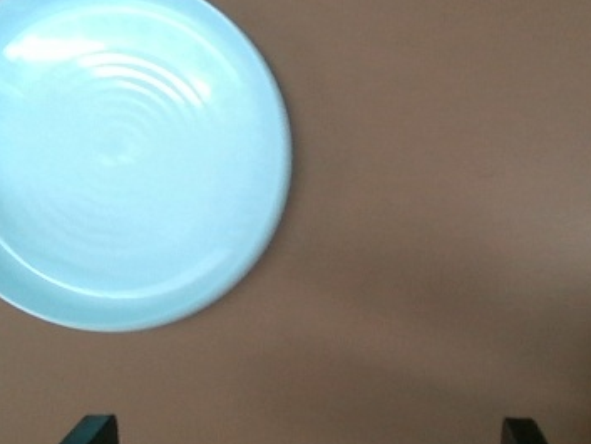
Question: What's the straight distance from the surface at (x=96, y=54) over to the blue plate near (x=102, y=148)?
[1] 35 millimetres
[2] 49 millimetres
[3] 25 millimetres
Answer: 2

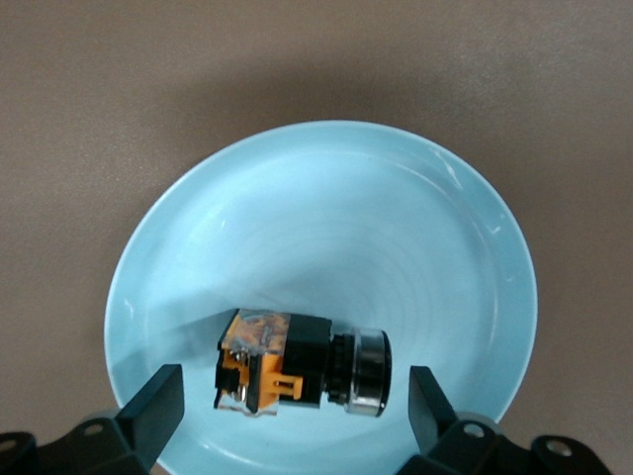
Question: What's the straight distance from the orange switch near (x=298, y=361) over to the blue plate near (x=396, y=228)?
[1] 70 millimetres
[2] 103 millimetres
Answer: 1

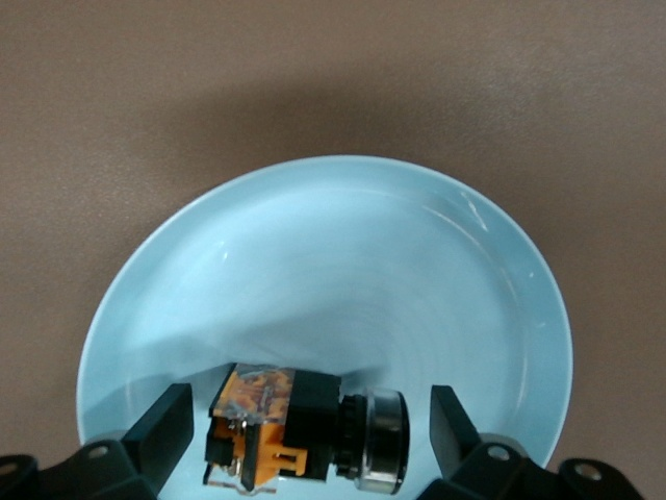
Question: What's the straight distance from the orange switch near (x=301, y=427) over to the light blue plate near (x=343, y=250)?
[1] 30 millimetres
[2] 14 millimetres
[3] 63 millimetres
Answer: 3

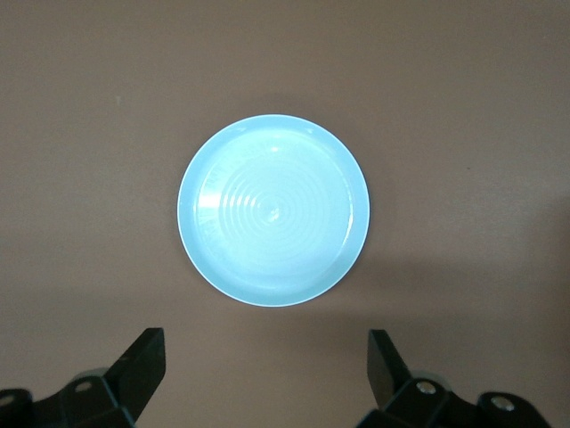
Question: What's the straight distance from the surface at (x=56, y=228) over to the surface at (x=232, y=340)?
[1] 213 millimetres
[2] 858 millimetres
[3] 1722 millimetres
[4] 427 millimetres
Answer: 1

